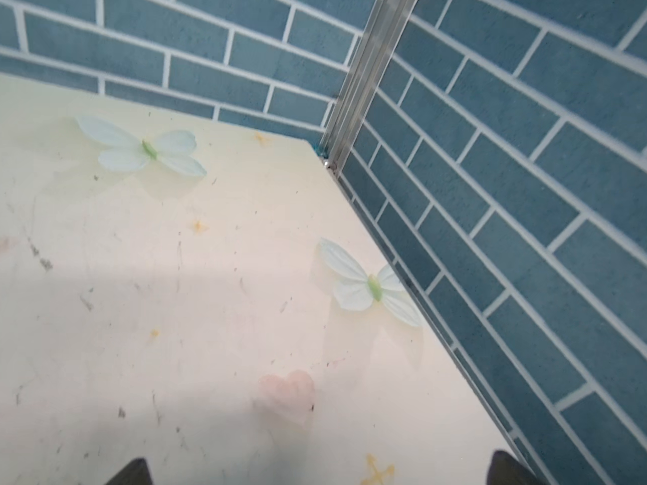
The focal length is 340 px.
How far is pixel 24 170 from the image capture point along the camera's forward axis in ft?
0.802

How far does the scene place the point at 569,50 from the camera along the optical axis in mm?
289

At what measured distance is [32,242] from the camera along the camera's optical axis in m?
0.204

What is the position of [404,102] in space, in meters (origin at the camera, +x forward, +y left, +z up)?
(0.443, -0.100, 0.159)

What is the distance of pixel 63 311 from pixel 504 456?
214 mm

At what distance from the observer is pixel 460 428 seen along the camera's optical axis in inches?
9.19

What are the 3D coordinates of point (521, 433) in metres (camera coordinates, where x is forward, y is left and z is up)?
(0.300, -0.180, -0.164)

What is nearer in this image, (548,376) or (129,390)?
(129,390)

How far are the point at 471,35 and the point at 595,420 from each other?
345mm

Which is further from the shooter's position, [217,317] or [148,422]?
[217,317]

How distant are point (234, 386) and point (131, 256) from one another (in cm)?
11.2

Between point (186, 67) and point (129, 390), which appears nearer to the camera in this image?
point (129, 390)

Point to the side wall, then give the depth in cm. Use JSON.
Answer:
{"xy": [606, 225], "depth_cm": 25.9}

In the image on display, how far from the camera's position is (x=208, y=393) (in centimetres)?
18.0

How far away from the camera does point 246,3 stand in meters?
0.393

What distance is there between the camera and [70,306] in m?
0.184

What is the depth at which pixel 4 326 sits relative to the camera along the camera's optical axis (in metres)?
0.163

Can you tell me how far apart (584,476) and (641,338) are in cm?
11.4
